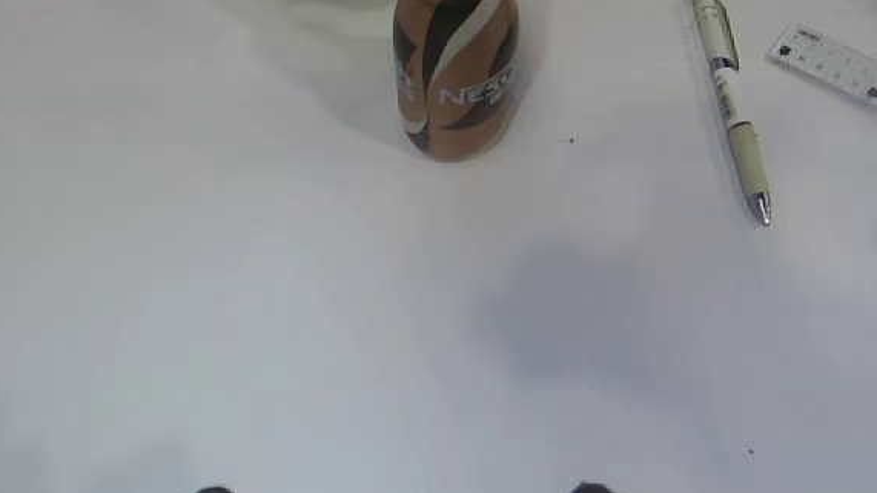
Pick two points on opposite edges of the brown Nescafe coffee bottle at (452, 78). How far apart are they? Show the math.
Real size ~ 5.3 cm
Endpoints: (397, 78), (513, 78)
Size in the image = 513 - 397 = 116 px
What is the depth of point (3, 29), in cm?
44.5
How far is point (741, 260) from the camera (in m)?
0.379
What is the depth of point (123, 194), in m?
0.411
